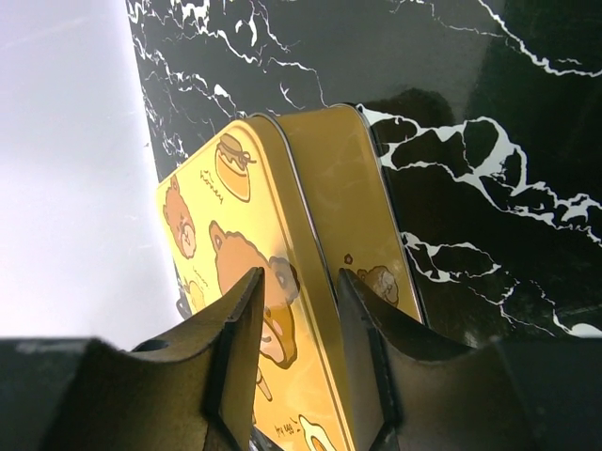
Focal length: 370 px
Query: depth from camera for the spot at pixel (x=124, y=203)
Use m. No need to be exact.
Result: roughly 0.63m
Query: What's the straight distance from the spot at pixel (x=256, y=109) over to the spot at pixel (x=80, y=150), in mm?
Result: roughly 419mm
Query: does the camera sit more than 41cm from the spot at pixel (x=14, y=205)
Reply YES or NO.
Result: YES
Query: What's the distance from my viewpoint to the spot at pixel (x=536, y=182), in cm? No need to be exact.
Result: roughly 12cm
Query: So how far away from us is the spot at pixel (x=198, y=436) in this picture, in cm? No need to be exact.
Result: roughly 7cm
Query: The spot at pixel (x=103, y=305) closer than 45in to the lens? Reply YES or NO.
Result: YES
